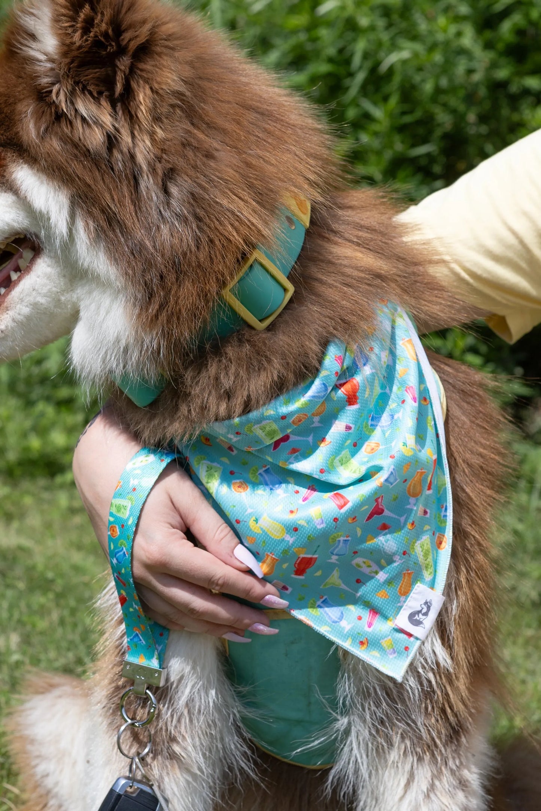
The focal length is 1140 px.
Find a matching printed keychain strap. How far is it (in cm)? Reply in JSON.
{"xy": [122, 576], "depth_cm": 91.0}
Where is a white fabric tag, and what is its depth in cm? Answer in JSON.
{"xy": [419, 612], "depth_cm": 92.8}
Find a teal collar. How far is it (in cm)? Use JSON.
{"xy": [246, 292], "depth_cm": 88.6}
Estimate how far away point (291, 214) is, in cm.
90.1
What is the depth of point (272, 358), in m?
0.90
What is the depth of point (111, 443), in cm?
95.6
